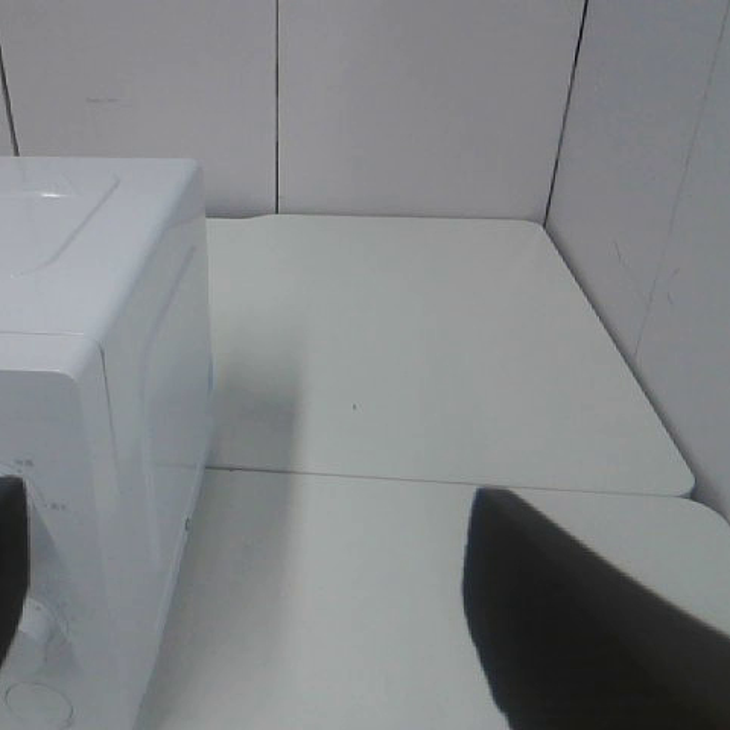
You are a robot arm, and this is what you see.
Counting only the direction the gripper points, the round button located at (38, 706) is ahead of the jaw tips by 20.3 cm.
In the camera picture, the vertical way to aim at the round button located at (38, 706) is down.
With respect to the gripper tips, the lateral displacement of the round button located at (38, 706) is 10.7 cm to the left.
